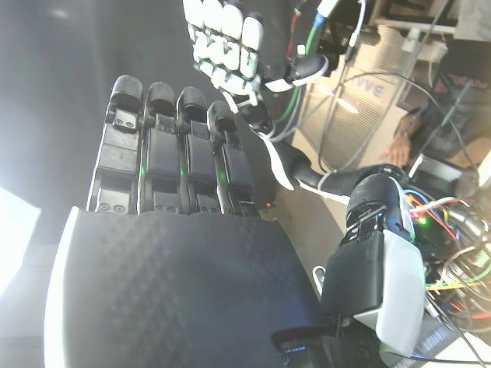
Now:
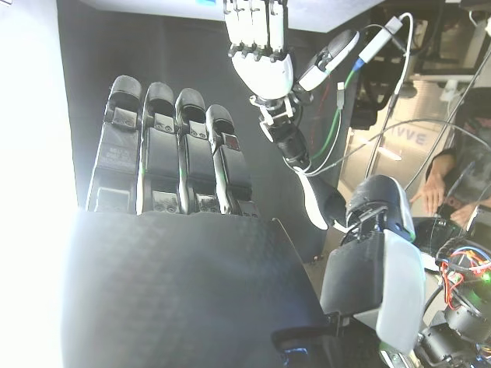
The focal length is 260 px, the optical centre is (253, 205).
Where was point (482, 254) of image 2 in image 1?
[422, 199]
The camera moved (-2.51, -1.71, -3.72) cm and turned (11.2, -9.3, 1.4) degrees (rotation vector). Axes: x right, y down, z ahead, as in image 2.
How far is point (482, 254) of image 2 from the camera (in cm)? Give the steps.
Match in image 1: (422, 199)
Lens distortion: too large to triangulate
Depth ≈ 34.9 cm
